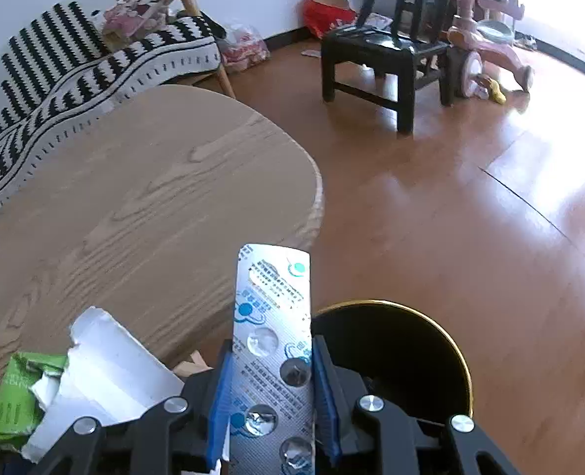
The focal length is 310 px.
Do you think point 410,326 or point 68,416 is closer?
point 68,416

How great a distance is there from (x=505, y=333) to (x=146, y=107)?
0.786 meters

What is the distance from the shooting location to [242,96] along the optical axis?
4.472 feet

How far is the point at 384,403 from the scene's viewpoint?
0.073 m

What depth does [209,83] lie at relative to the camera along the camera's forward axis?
53.05 inches

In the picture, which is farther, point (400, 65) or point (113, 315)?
point (400, 65)

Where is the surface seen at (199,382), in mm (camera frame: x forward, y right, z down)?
(86, -29, 46)

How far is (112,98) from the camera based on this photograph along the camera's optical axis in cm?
78.7

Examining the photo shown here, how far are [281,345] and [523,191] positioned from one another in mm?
939

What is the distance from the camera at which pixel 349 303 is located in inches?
13.62

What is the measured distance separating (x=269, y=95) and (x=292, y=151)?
48.35 inches

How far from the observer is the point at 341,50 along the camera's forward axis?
95.5 centimetres

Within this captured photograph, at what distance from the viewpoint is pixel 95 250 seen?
222 mm

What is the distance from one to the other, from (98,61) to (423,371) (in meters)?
1.597

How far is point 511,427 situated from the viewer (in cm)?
38.0

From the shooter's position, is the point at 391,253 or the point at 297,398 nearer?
the point at 297,398

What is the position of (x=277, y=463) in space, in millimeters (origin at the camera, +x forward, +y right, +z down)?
(84, -4, 78)
